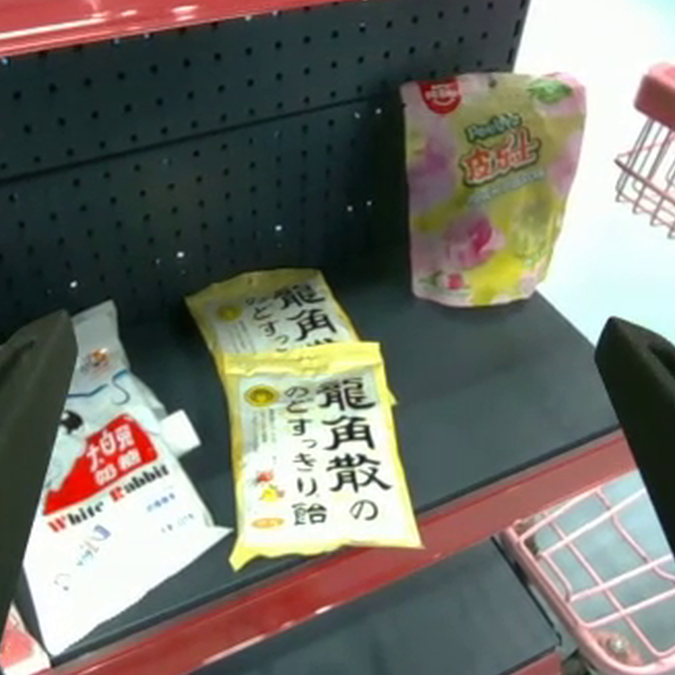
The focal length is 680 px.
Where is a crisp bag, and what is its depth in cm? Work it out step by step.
Pixel: (494, 122)
Opposite edges: (493, 75), (493, 302)
Apparent size = 302 − 75 = 227 px
Real size ≈ 20.1 cm
Depth = focal length × real size ÷ apparent size = 680 × 20.1 ÷ 227 = 60.2 cm
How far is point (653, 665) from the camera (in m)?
0.818
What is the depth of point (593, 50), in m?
2.364
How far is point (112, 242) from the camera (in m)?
0.582
